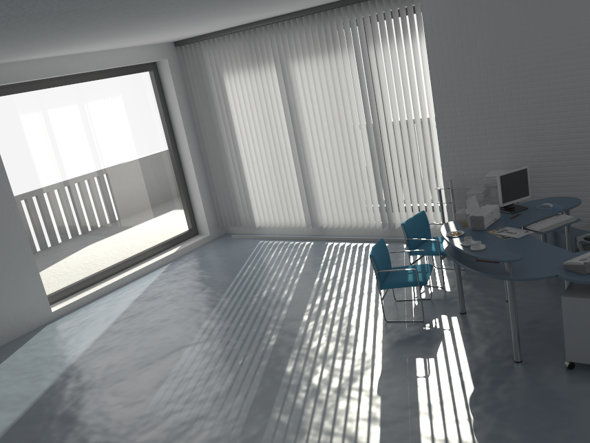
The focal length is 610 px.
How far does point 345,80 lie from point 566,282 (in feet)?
14.6

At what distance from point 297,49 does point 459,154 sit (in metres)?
2.66

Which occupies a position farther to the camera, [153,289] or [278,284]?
[153,289]

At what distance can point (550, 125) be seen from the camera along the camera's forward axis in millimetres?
6683

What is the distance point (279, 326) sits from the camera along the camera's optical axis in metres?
6.36

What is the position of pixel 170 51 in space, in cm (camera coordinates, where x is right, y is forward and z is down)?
(-192, 952, -262)

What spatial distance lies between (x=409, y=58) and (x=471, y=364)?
4.09 metres

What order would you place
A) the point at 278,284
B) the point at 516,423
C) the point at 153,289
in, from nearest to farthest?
the point at 516,423
the point at 278,284
the point at 153,289

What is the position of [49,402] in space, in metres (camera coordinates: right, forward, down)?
(-2.30, 5.74, 1.70)

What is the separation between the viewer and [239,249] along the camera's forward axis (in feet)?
30.8

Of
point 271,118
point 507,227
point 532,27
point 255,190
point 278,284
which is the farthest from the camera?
point 255,190

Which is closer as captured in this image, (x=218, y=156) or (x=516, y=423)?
(x=516, y=423)

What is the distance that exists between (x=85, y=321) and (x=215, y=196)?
10.8ft

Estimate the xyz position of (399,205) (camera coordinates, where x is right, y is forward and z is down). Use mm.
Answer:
(1405, 8166, -212)

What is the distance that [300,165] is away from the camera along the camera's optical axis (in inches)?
350

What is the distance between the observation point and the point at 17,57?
23.0 ft

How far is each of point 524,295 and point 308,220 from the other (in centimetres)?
395

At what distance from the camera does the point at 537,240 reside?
17.0 feet

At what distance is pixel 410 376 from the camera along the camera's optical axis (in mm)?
4930

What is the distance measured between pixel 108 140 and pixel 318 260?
3589 millimetres

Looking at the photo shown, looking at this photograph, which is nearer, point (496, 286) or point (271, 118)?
point (496, 286)

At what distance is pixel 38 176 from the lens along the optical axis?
815cm

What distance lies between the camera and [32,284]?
7.72 metres
